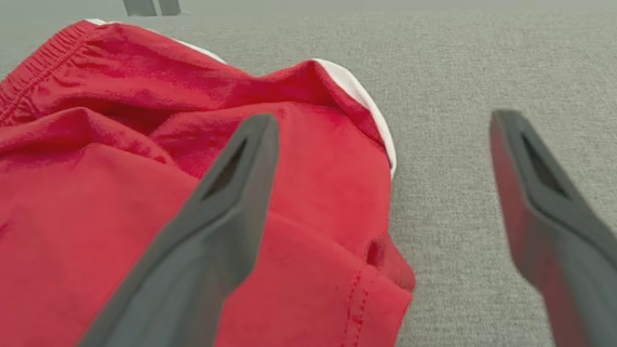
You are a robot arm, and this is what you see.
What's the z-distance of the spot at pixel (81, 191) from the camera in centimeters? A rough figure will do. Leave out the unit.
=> 24
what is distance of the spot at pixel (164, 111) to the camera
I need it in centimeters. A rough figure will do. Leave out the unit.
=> 28
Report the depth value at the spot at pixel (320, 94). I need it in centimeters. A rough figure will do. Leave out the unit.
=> 28
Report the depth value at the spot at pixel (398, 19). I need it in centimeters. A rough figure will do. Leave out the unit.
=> 43
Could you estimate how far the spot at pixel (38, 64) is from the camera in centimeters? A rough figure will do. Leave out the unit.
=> 29
